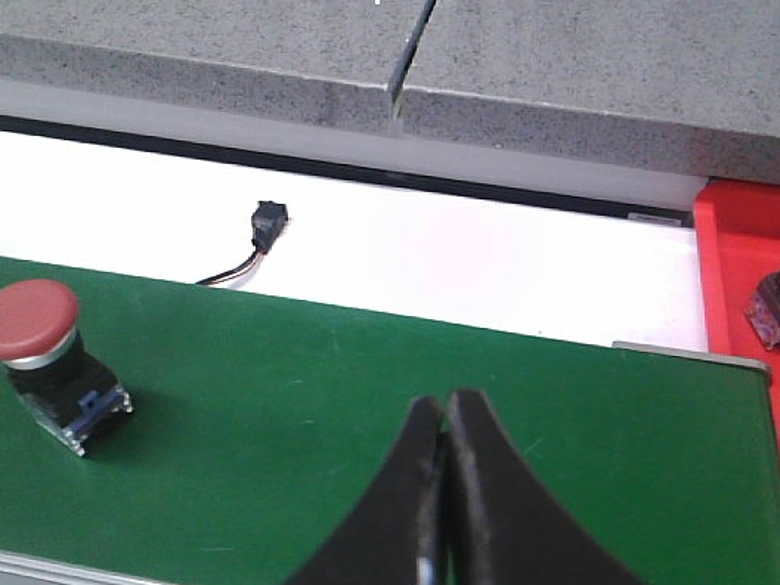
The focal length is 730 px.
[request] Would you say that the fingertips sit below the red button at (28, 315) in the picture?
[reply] yes
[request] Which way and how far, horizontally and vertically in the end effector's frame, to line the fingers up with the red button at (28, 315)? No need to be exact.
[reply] left by 0.16 meters and down by 0.05 meters
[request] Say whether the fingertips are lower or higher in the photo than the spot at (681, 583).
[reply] higher
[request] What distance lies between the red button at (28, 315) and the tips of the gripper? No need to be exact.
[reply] 0.23 meters
